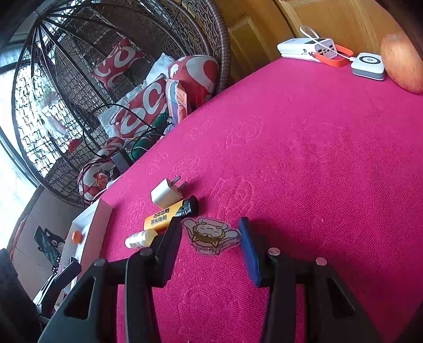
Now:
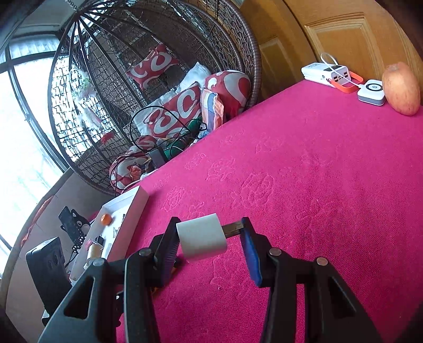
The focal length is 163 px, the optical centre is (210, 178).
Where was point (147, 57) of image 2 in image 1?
[110, 53]
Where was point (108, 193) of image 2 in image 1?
[79, 206]
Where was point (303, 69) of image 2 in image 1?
[279, 46]
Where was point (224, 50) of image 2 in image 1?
[190, 36]
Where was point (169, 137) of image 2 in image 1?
[136, 136]
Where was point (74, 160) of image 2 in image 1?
[43, 173]
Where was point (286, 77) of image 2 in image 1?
[260, 59]
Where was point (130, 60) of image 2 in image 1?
[94, 59]
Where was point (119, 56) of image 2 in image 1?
[83, 56]
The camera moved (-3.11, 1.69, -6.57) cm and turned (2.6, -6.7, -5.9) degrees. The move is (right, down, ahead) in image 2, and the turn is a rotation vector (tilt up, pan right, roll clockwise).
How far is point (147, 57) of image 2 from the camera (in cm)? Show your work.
Same point in image 1: (110, 53)
Lens distortion: too large to triangulate
Depth by eye ≈ 73.6 cm
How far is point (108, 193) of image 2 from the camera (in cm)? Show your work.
Same point in image 1: (79, 206)
Lens distortion: too large to triangulate
Depth by eye ≈ 59.9 cm
